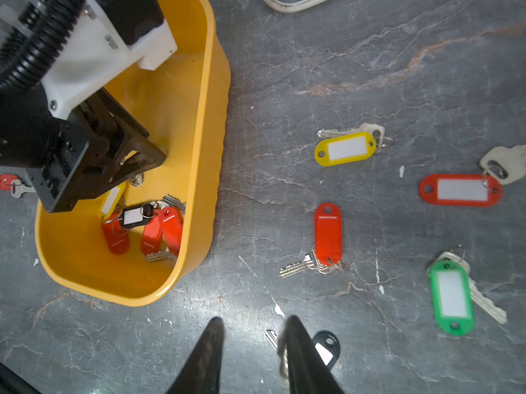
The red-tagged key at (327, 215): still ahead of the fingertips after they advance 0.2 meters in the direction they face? No
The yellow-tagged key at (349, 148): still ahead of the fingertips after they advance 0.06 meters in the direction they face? Yes
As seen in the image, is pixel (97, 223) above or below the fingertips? Above
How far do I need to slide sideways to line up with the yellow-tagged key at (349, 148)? Right: 79 millimeters
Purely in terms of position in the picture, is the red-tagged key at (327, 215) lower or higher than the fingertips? Higher
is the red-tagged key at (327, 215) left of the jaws No
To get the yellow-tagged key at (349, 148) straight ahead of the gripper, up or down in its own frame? Up
